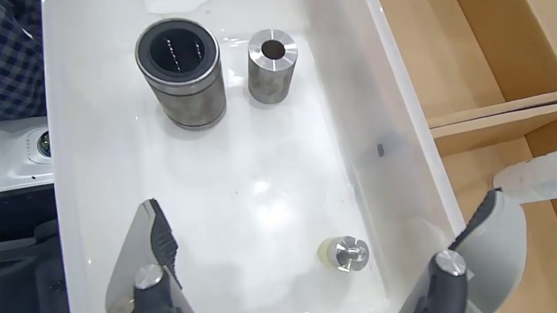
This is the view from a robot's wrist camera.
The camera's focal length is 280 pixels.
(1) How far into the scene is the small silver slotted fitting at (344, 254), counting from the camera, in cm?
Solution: Approx. 19.2 cm.
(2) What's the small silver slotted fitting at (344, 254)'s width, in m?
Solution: Approx. 0.025 m.
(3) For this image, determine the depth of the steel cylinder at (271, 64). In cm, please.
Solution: Approx. 20.6 cm.
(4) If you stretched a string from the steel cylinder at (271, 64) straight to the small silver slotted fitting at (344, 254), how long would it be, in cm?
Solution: Approx. 15.0 cm.
